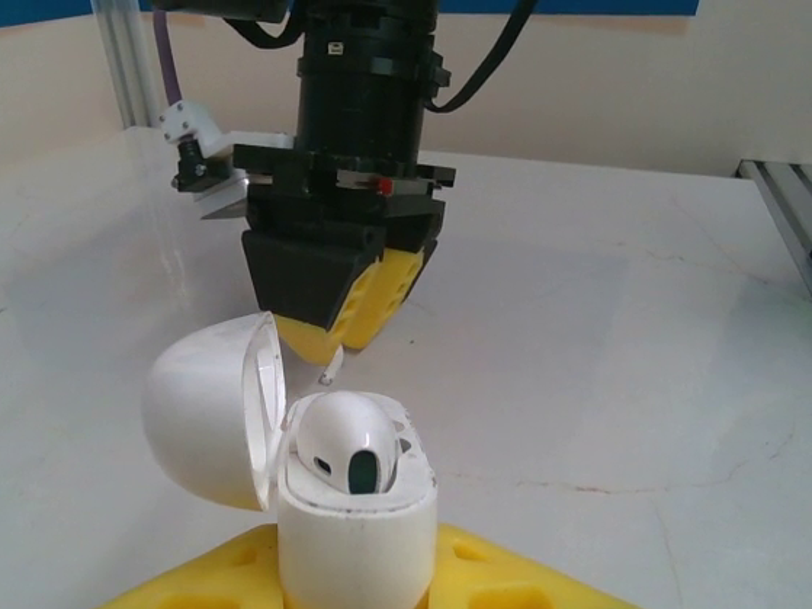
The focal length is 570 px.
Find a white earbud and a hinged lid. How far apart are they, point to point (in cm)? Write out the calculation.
White earbud: at (344, 436), depth ≈ 6.9 cm
Hinged lid: at (217, 385), depth ≈ 6.5 cm
Difference across the image ≈ 1.6 cm
Depth difference = 6.9 - 6.5 = 0.4 cm
Total distance = √(difference across the image² + depth difference²) = √(1.6² + 0.4²) = 1.6 cm
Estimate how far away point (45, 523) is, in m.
0.23
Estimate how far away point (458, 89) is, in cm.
62.5
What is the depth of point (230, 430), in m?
0.06
